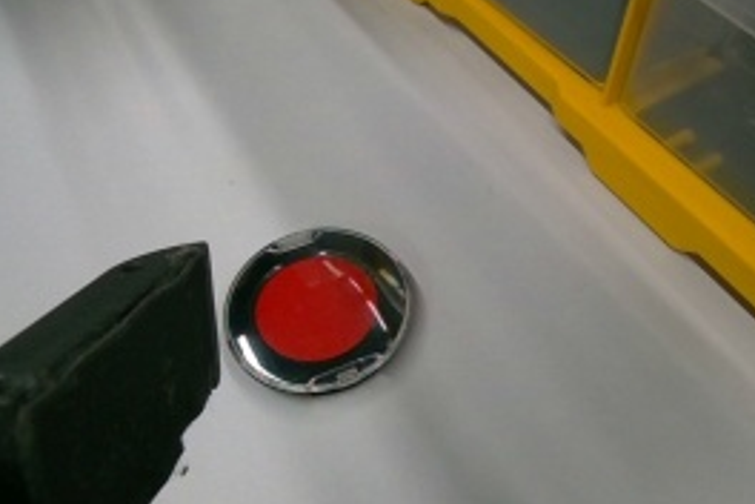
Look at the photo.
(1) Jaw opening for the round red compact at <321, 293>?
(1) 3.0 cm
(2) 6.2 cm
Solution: (2) 6.2 cm
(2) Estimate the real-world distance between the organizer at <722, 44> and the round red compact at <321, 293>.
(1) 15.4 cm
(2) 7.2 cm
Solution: (1) 15.4 cm
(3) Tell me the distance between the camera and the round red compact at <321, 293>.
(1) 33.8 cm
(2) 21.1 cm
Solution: (2) 21.1 cm
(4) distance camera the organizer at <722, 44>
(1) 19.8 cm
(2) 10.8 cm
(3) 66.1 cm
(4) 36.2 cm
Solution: (1) 19.8 cm
